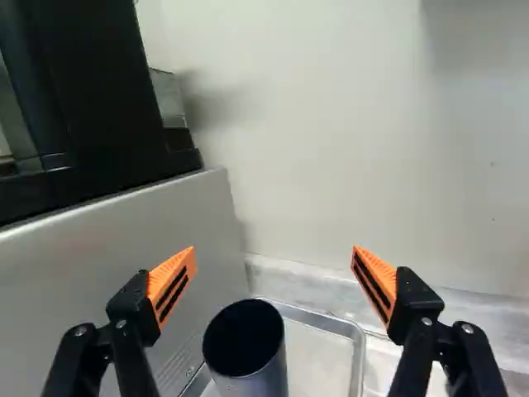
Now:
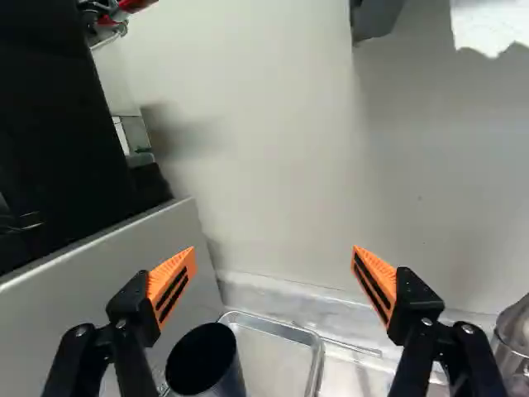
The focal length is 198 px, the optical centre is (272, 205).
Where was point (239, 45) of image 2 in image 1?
out of view
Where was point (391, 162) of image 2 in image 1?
[461, 121]
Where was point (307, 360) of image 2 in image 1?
[347, 352]
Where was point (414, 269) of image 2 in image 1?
[478, 251]
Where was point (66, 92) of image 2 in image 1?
[104, 26]
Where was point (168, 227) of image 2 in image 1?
[201, 194]
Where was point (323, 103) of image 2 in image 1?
[381, 55]
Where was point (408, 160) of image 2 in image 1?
[482, 118]
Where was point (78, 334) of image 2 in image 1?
on the gripper
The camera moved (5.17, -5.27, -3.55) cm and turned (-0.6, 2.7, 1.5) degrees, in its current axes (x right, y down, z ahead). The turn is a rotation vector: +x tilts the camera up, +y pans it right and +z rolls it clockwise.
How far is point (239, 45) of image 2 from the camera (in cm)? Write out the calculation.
Match in image 1: out of view, so can't triangulate
Depth ≈ 31.8 cm
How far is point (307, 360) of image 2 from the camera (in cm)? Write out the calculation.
Match in image 1: (347, 352)
Lens distortion: small
Without the rotation = (347, 352) rotated by (0.6, -2.7, -1.5) degrees = (340, 345)
Parallax in x = 340 − 307 = 33 px
Pixels from centre = 340 − 272 = 68 px
Depth = (focal length × move right − pixels from centre × move ahead) / parallax = (198 × 5.17 − 68 × (-3.55)) / 33 = (1023.66 − (-241.4)) / 33 = 1265.06 / 33 = 38.3 cm
